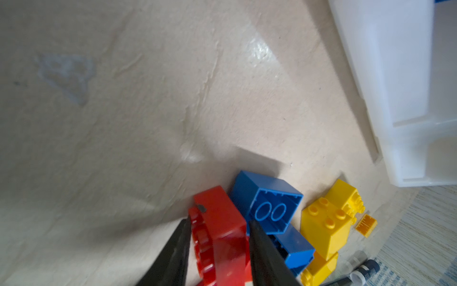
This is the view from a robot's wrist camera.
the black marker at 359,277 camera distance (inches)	15
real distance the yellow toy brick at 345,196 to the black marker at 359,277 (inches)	15
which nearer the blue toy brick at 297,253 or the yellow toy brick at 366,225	blue toy brick
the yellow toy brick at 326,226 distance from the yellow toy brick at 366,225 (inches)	8
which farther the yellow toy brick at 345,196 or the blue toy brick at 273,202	yellow toy brick
